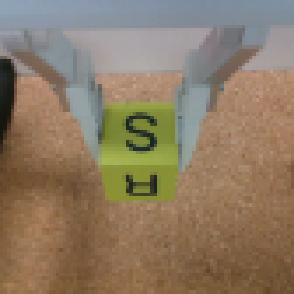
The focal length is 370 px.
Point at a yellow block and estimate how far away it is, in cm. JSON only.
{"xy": [138, 159], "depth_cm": 16.7}
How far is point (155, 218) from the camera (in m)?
0.35
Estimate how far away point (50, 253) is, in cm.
33.5
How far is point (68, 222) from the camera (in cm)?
35.2
